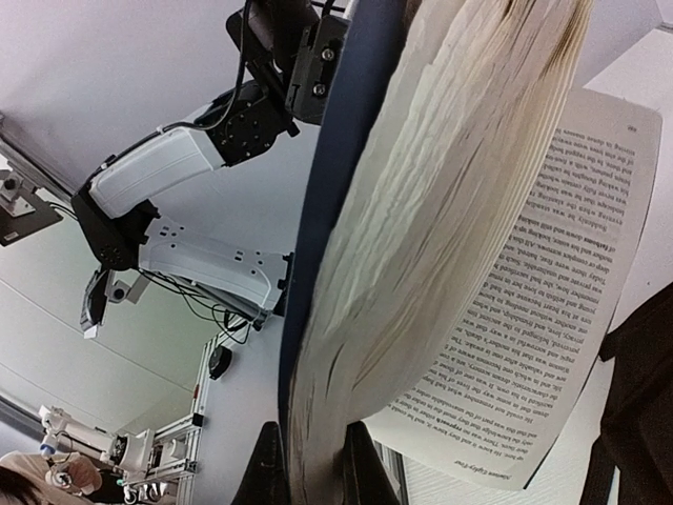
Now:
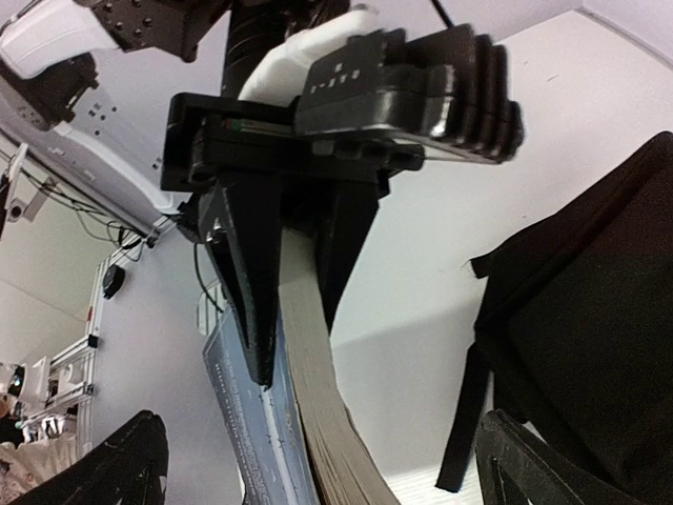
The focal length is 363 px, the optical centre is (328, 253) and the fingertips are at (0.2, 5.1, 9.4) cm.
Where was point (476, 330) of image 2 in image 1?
[603, 426]
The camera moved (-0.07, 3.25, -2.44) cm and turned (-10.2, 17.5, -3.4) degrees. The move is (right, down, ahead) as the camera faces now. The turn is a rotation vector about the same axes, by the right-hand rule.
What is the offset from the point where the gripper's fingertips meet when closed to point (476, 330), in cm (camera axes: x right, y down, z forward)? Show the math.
Same point in image 1: (603, 426)
Lens distortion: too large to triangulate
Estimated depth: about 30.5 cm
Right of the camera: about 13.4 cm
Down from the camera: about 7.0 cm
From the fingertips = (right, down, depth) - fingertips = (13.4, 7.0, 30.5) - (0.2, 5.1, 9.4) = (13.2, 1.9, 21.1) cm
If I closed now, would that point be between the fingertips? no
